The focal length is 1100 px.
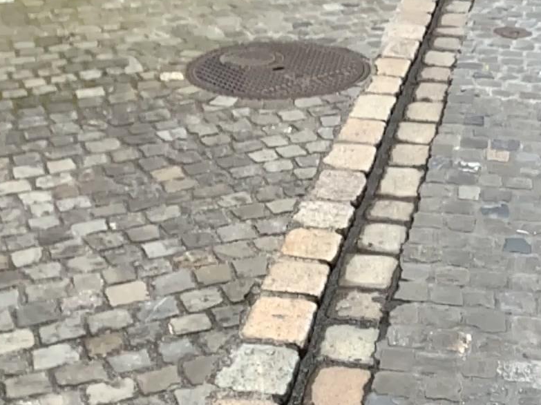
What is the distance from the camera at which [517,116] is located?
4009 millimetres

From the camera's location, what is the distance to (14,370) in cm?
255

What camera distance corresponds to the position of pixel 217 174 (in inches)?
138

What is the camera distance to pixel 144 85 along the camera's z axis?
435cm

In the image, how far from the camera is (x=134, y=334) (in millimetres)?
2655

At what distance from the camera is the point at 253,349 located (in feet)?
8.46

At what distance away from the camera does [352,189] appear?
3392 millimetres

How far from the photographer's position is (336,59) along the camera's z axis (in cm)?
451

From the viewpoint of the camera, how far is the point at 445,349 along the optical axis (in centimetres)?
262
